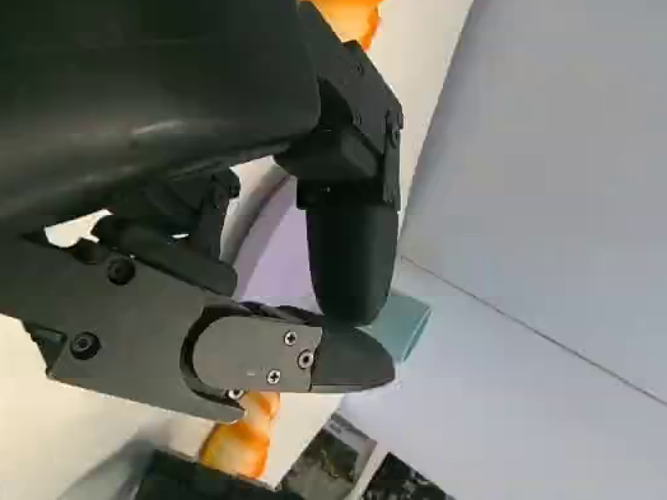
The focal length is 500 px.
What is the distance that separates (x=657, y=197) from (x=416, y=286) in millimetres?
314

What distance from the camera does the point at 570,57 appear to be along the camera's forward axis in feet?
1.667

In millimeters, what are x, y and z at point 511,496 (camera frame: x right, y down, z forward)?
(272, 380, 760)

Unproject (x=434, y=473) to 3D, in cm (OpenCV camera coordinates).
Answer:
(16.9, 37.6, 83.1)

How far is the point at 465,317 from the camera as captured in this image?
0.690 m

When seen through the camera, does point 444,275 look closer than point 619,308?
No

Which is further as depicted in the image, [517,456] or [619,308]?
[517,456]

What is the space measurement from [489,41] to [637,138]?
182 millimetres

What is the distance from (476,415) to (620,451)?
18.7 centimetres

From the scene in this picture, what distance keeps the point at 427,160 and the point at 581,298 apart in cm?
24.8

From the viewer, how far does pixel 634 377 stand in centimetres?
59.2

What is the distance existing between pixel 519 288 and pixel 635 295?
12.6 cm

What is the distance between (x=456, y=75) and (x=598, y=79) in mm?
150

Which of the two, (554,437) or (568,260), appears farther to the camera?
(554,437)

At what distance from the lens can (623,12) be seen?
472 millimetres

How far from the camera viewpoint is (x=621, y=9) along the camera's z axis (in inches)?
18.55

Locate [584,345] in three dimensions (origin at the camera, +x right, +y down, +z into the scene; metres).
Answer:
(0.307, 0.117, 0.610)

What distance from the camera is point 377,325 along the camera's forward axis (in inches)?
23.32

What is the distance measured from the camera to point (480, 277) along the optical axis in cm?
65.5

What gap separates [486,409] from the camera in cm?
72.4

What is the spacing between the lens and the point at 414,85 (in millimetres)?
510
